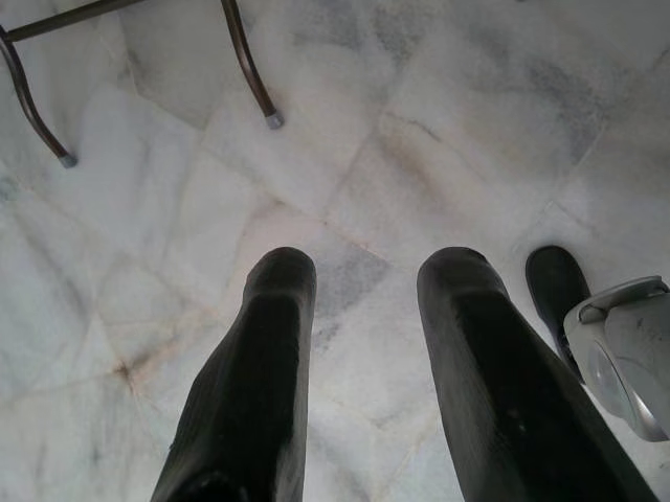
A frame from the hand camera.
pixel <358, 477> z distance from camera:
69.3 centimeters
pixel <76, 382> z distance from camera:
88.2 centimeters
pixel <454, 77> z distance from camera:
60.9 centimeters
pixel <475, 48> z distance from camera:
59.9 centimeters
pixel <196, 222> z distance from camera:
75.3 centimeters
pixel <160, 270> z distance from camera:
78.8 centimeters
